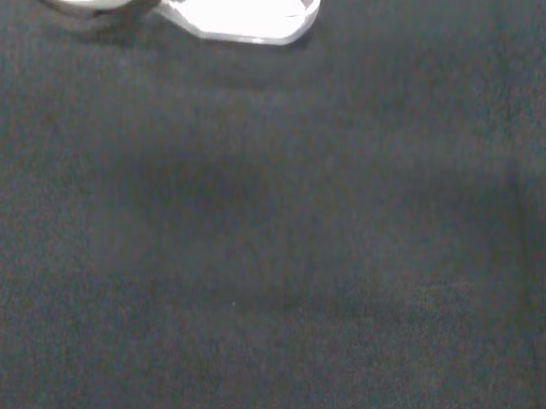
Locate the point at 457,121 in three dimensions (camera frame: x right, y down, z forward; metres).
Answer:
(0.068, -0.031, 0.224)

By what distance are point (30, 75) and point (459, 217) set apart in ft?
0.56

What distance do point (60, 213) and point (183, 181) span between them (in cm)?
4.3

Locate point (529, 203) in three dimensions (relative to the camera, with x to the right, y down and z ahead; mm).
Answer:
(88, 0, 208)

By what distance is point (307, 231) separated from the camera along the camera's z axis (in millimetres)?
206

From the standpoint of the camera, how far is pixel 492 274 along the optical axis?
19.7 cm

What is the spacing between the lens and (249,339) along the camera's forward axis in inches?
7.48

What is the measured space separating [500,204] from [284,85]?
91mm

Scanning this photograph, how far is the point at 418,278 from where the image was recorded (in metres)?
0.20

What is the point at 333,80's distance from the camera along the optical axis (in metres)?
0.23

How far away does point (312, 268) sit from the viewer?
20.0cm

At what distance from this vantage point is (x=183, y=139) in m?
0.22

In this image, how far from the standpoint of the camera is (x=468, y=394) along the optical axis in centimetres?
18.0

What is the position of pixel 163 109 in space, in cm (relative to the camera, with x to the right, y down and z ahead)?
(-4.1, -3.6, 23.0)

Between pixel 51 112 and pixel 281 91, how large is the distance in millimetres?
87

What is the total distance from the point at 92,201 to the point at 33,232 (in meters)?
0.02

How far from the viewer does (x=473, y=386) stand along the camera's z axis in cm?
18.1

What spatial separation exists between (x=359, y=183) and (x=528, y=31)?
9.9 centimetres
